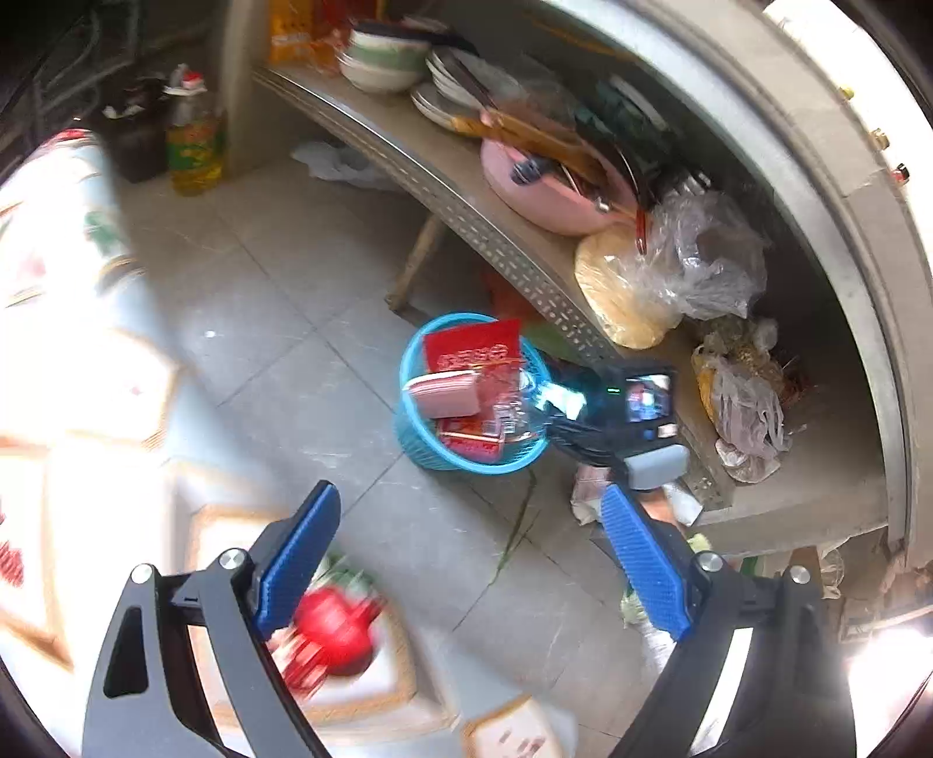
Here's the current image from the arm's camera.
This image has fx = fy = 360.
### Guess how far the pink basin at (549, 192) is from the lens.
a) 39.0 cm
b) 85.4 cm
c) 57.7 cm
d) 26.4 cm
a)

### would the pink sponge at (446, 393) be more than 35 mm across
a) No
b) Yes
b)

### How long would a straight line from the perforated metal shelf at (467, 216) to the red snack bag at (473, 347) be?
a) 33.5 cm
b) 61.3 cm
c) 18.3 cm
c)

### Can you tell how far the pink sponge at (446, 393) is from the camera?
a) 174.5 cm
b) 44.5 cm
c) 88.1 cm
b)

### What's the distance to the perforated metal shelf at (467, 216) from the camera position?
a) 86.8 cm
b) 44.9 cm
b)

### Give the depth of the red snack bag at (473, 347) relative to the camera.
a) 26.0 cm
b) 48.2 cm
b)

